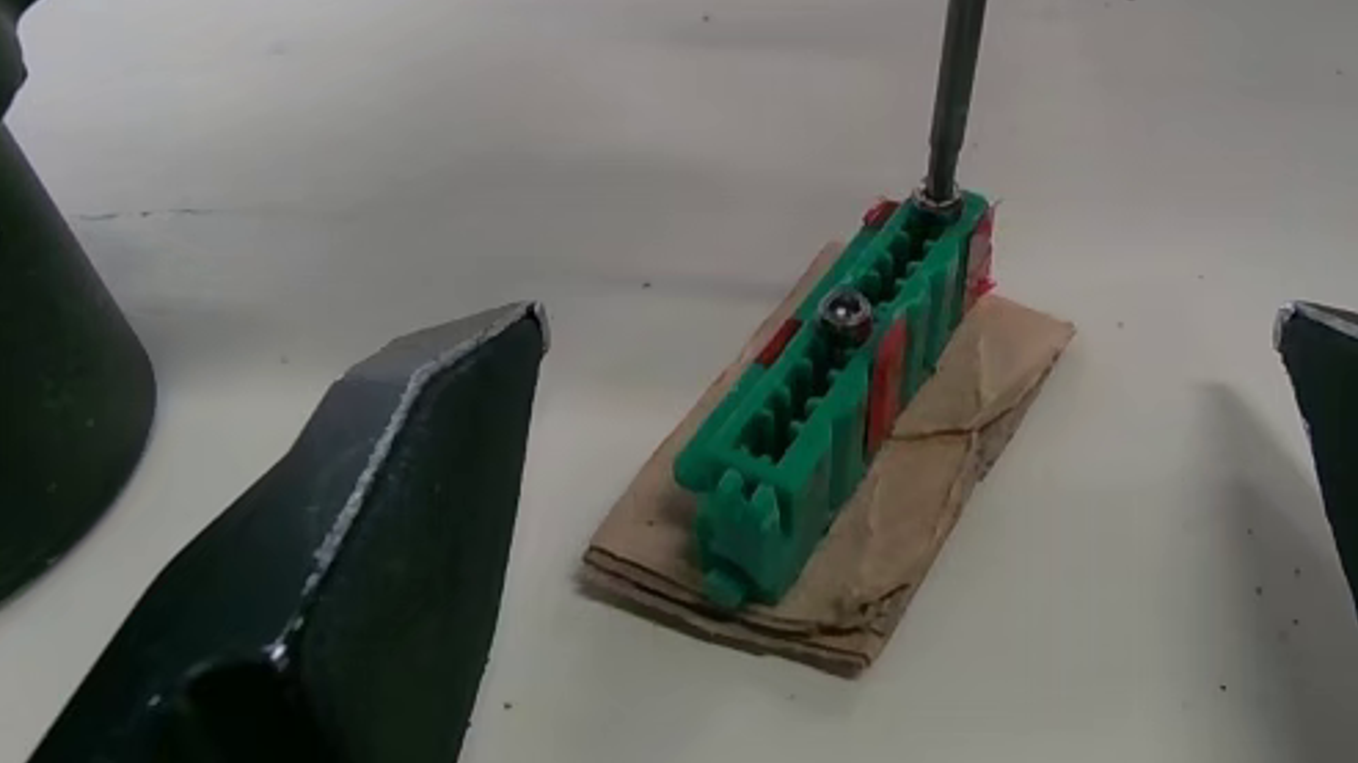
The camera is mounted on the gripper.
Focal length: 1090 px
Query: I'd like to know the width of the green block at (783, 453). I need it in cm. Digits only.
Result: 1.4
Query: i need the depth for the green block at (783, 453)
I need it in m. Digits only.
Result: 0.094
